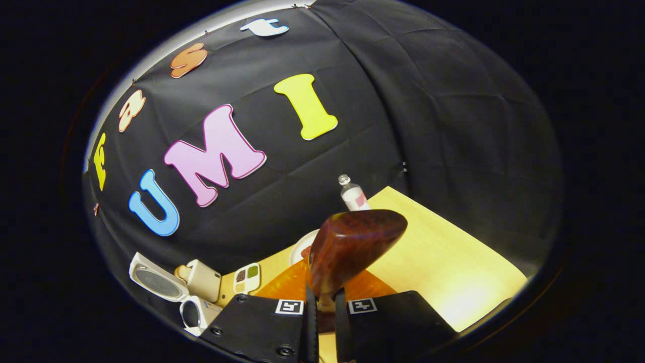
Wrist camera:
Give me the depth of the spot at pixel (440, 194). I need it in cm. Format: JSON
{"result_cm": 69.4}
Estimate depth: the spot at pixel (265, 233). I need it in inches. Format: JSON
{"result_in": 25.8}
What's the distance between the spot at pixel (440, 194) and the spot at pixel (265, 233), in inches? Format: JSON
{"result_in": 35.3}
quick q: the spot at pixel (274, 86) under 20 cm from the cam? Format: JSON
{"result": false}
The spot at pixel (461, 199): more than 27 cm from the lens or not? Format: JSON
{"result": true}
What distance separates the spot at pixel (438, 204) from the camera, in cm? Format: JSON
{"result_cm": 73.2}
